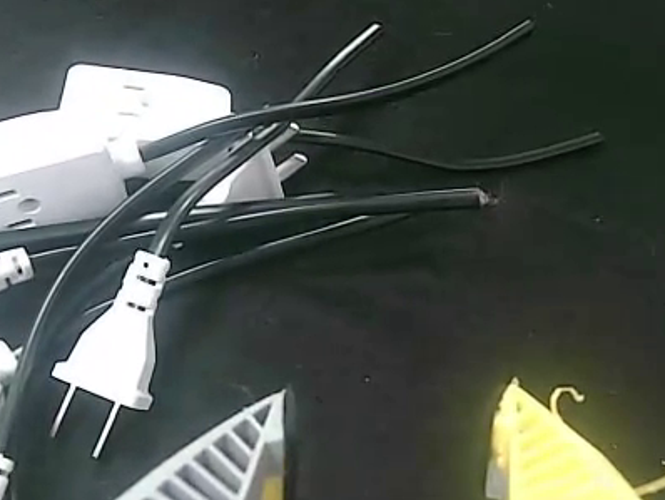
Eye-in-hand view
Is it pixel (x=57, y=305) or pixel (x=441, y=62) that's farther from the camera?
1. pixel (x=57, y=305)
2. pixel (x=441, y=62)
2

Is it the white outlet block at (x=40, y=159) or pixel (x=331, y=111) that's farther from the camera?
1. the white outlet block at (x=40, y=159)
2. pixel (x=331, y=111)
2

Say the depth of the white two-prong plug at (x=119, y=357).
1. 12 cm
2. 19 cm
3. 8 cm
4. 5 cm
2

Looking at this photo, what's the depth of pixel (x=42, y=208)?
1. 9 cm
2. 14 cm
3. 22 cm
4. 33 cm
3

